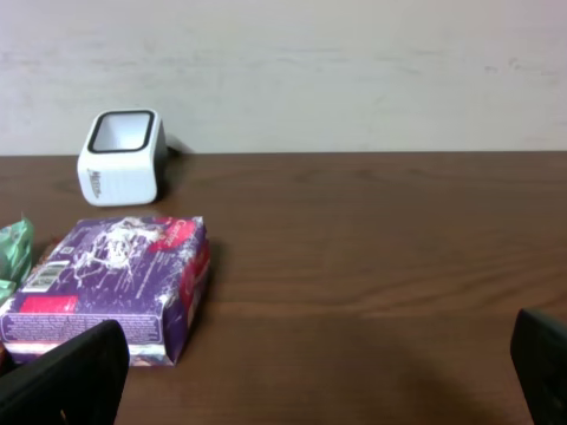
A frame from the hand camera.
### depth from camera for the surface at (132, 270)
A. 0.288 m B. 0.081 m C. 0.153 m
A

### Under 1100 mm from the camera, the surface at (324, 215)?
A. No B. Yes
B

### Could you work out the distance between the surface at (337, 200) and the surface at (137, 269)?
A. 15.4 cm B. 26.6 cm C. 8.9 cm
B

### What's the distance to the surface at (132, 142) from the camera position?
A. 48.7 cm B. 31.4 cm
A

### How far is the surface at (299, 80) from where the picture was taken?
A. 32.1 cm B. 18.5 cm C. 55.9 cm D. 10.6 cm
C

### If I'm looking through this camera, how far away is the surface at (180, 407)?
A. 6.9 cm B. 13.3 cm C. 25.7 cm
C

